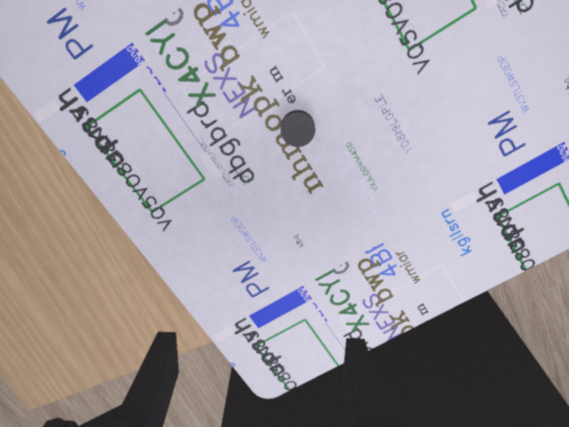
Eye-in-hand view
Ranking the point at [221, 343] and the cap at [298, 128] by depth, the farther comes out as the point at [221, 343].
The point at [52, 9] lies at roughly 38.2 cm from the camera.
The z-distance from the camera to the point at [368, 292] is 46.2 cm.
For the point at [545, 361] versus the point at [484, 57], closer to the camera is the point at [484, 57].
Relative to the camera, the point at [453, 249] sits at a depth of 44.6 cm.
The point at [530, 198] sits 42.8 cm from the camera.
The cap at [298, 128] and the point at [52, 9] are 20.1 cm apart.
